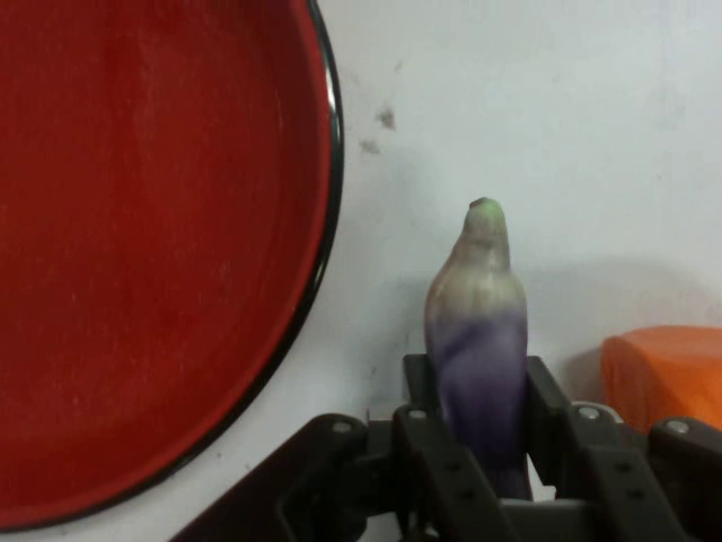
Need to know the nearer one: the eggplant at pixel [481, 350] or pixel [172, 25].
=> the eggplant at pixel [481, 350]
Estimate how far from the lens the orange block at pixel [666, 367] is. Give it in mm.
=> 187 mm
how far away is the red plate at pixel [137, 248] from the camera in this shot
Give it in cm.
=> 25.1 cm
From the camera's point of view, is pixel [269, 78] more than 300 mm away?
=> nope
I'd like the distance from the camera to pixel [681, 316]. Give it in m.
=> 0.238 m
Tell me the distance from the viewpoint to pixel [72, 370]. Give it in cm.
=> 25.2 cm
